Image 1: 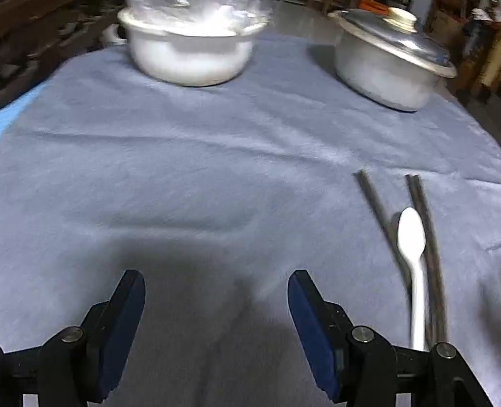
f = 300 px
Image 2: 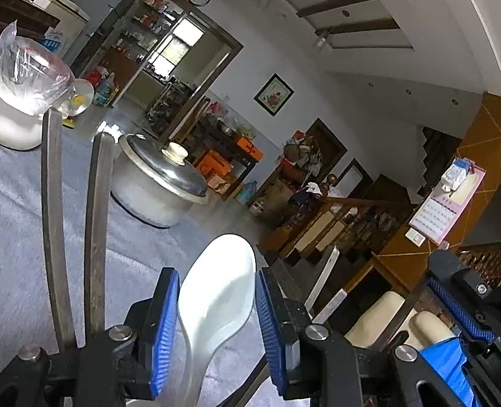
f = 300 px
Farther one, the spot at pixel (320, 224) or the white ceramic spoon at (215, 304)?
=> the spot at pixel (320, 224)
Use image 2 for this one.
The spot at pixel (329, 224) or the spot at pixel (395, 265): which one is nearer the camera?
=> the spot at pixel (395, 265)
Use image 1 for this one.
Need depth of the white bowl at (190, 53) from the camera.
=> 296 mm
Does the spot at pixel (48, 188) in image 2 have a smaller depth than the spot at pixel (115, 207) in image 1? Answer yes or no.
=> yes
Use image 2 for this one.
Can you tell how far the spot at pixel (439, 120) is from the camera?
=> 3626 mm
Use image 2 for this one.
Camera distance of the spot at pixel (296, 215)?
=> 3394 mm
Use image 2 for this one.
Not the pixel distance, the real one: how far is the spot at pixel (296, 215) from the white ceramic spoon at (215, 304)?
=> 3312 mm
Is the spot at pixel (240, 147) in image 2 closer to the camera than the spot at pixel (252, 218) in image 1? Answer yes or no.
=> no
